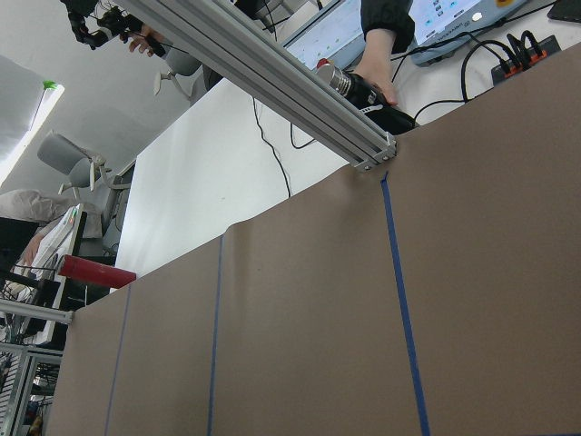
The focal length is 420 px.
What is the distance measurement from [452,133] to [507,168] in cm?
9.5

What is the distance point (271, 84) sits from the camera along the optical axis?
487mm

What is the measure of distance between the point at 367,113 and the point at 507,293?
334mm

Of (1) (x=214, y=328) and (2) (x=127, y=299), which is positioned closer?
(1) (x=214, y=328)

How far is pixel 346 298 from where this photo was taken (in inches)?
23.36

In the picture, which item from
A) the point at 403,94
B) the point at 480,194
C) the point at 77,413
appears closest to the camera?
the point at 480,194

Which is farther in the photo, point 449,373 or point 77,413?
point 77,413

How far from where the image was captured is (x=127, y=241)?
4.948 feet

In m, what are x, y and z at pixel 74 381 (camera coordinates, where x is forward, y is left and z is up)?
(1.173, 0.607, -0.463)

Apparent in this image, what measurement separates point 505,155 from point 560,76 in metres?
0.106

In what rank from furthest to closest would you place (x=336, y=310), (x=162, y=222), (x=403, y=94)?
(x=162, y=222) > (x=403, y=94) > (x=336, y=310)

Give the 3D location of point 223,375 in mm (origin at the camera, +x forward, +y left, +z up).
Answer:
(729, 118, -276)

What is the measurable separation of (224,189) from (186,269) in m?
0.289

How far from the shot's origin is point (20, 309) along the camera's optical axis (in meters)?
1.246

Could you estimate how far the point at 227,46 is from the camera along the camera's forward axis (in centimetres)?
44.0

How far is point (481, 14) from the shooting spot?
2.241 feet

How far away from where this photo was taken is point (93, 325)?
47.75 inches

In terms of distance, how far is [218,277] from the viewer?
84.0 cm

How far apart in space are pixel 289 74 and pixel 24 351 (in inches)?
72.36

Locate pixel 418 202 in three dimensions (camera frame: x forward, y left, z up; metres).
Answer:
(0.561, -0.170, 0.019)

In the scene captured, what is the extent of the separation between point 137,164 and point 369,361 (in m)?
1.438

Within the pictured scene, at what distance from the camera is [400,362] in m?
0.503

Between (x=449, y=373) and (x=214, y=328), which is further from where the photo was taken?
(x=214, y=328)
